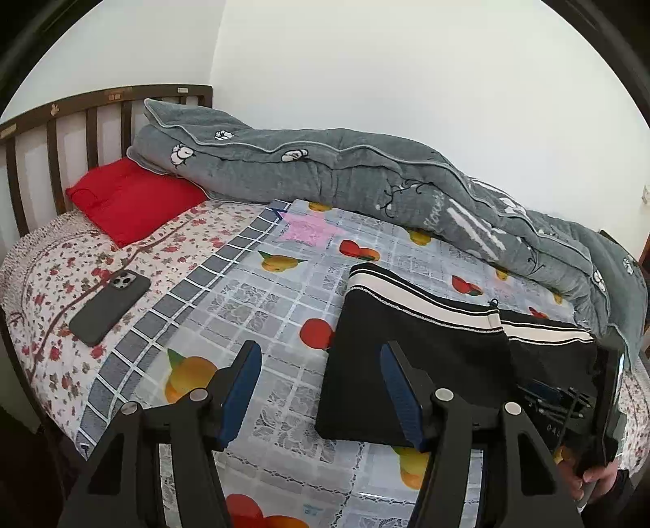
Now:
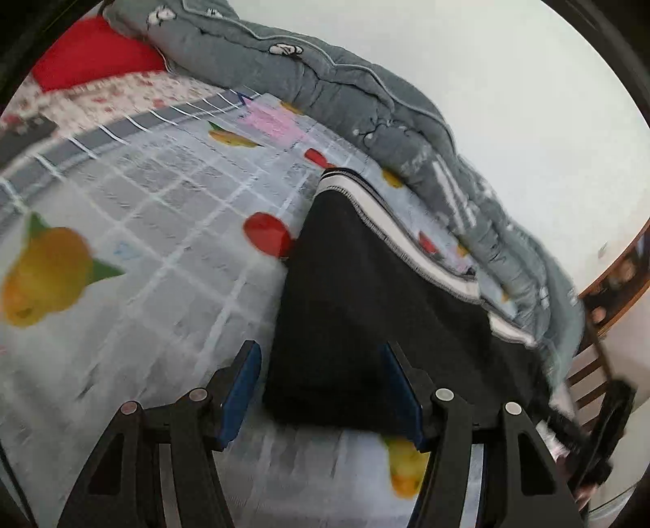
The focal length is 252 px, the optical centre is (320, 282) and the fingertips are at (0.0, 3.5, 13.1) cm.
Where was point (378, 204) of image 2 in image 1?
[394, 283]
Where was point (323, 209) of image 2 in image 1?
[349, 306]
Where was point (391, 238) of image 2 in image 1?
[407, 306]
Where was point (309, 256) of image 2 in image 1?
[340, 345]
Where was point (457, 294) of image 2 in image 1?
[478, 330]
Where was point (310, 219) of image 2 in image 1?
[342, 316]
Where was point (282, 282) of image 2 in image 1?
[325, 364]
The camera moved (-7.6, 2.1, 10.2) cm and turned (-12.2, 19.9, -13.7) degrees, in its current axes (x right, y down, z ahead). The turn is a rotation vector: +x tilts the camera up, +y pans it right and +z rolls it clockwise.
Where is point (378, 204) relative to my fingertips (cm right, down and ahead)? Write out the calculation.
In image 1: (394, 283)
Lens distortion: small
Corrected for the turn = (394, 283) rotated by (12.2, -19.9, 13.7) degrees = (310, 236)
Disparity in x = 310 - 378 = -68 px
Pixels from centre = 310 - 320 = -10 px
Depth = (focal length * move right - pixels from centre * move ahead) / disparity = (252 * (-7.6) - (-10) * 10.2) / (-68) = (-1915.2 - (-102)) / (-68) = -1813.2 / (-68) = 26.7 cm
Right of the camera: about 6.5 cm
Down from the camera: about -8.8 cm
Offset = (right, down, depth) - fingertips = (6.5, -8.8, 26.7) - (0.0, 3.5, 13.1) = (6.5, -12.3, 13.6) cm
If I closed now, would that point be between the fingertips? no
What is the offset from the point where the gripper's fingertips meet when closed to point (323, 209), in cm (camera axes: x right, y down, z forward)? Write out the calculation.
In image 1: (349, 306)
Lens distortion: small
Corrected for the turn = (349, 306) rotated by (12.2, -19.9, 13.7) degrees = (261, 248)
Disparity in x = 261 - 323 = -62 px
Pixels from centre = 261 - 320 = -59 px
Depth = (focal length * move right - pixels from centre * move ahead) / disparity = (252 * (-7.6) - (-59) * 10.2) / (-62) = (-1915.2 - (-601.8)) / (-62) = -1313.4 / (-62) = 21.2 cm
Right of the camera: about 0.2 cm
Down from the camera: about -6.4 cm
Offset = (right, down, depth) - fingertips = (0.2, -6.4, 21.2) - (0.0, 3.5, 13.1) = (0.2, -9.9, 8.1) cm
If I closed now, would that point be between the fingertips? no
